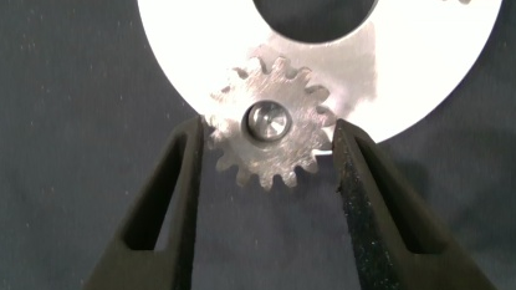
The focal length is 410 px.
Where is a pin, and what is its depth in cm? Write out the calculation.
Position in the image: (269, 117)
Edges: (245, 121), (291, 121)
Apparent span = 291 − 245 = 46 px
Real span ≈ 1.4 cm
Depth = focal length × real span / apparent span = 410 × 1.4 / 46 = 12.5 cm
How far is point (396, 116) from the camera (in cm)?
15.8
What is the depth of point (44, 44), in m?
0.168
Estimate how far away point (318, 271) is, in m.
0.184
